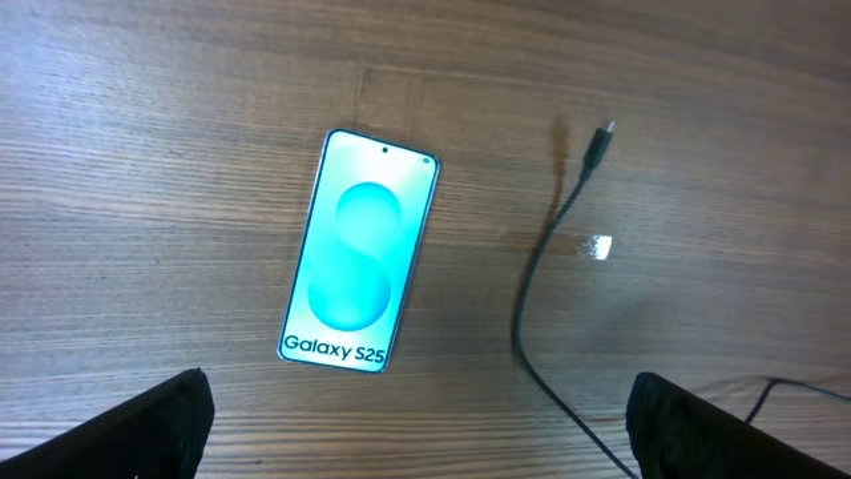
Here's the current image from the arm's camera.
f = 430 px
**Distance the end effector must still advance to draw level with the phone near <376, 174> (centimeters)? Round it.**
18cm

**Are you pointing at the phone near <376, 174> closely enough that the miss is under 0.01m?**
no

